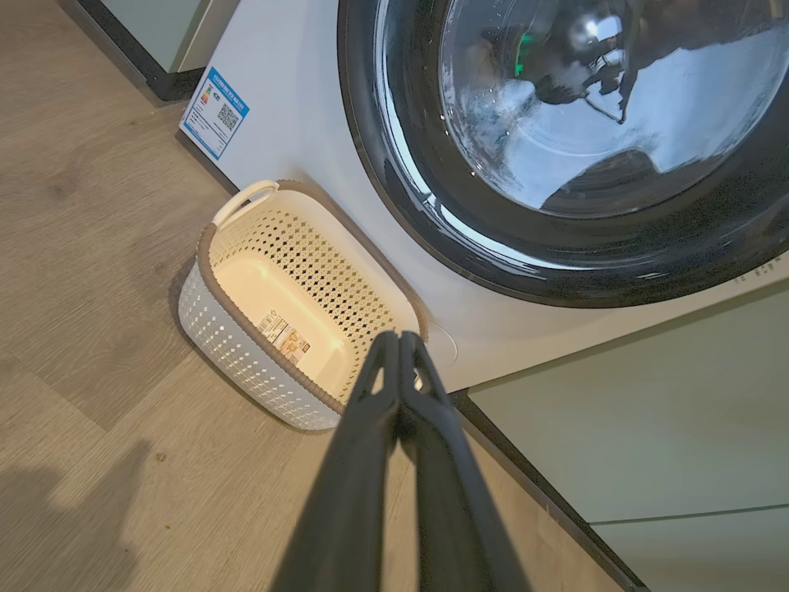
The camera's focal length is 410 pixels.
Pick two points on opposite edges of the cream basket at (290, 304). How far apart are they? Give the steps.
Physical size ~ 24.9 cm
Opposite edges: (221, 370), (363, 235)
Size in pixels = sqrt((363 - 221)**2 + (370 - 235)**2) = 196 px
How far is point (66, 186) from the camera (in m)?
0.48
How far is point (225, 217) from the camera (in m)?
0.42
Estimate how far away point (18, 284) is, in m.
0.40
